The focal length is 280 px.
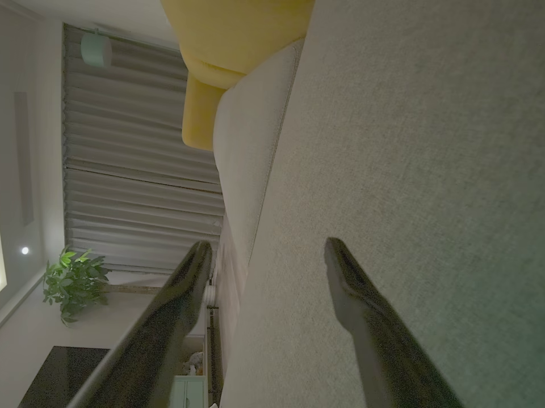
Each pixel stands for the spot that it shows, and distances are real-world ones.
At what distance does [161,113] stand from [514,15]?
3.87m

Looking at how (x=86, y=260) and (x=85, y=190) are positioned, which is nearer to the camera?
(x=86, y=260)

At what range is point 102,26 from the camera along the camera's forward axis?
111.39 inches

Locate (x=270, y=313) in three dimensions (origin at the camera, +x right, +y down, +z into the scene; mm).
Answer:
(-2, 120, 297)

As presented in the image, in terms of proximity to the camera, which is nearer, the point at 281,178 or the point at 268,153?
the point at 281,178

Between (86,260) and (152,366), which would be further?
(86,260)

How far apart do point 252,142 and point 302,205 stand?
0.45m

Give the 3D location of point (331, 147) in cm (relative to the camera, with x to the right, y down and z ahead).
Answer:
(4.8, -4.6, 23.2)

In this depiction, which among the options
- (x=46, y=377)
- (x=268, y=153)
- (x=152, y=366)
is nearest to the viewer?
(x=152, y=366)

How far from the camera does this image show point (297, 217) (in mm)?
272

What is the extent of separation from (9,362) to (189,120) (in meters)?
2.84

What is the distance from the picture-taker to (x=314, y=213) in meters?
0.24

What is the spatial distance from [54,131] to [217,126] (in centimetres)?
238.7

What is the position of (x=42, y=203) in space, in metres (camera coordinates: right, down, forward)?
(-2.929, -0.009, 3.437)

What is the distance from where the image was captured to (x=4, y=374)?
2.19 metres

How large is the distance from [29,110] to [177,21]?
330.1 centimetres

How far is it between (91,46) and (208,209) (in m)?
2.24

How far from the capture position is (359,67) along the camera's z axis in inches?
8.46

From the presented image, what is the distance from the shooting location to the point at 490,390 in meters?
0.10

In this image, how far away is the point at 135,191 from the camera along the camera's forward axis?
3729mm

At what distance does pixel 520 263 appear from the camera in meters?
0.10

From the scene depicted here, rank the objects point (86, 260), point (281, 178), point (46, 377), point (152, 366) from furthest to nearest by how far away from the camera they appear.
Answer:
1. point (86, 260)
2. point (46, 377)
3. point (281, 178)
4. point (152, 366)

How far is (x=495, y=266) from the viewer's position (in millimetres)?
107
